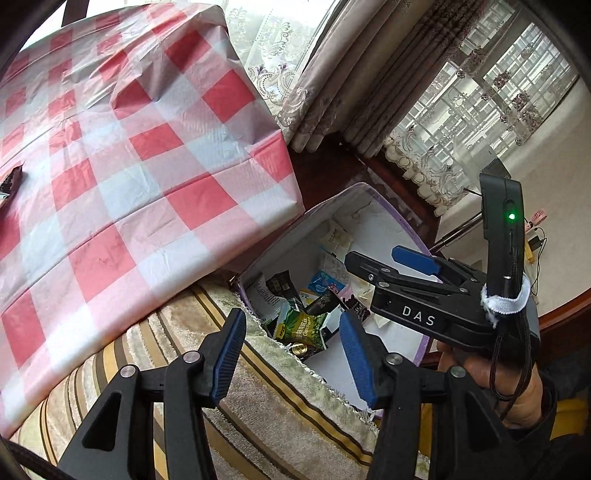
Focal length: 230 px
Q: If I'm looking through this camera, how far away is the spot at pixel [266, 259]?
A: 28.4 cm
Q: From this vantage point, how far off is the spot at pixel [219, 177]?
A: 22.4 cm
Q: Checking: how far is the spot at pixel [164, 165] from my camera right now?
A: 20.3 cm
